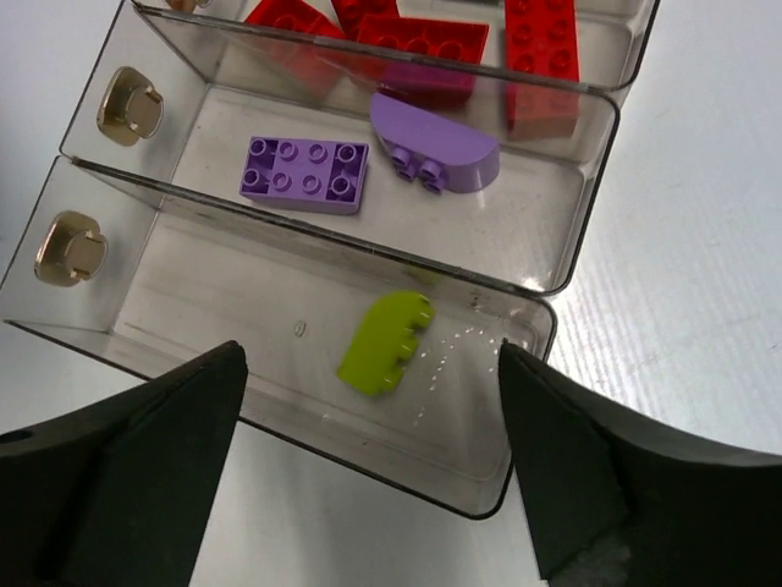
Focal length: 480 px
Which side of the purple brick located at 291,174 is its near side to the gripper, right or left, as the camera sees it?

right

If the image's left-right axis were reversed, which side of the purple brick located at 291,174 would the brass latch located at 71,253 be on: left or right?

right

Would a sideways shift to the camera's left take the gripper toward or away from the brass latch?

toward

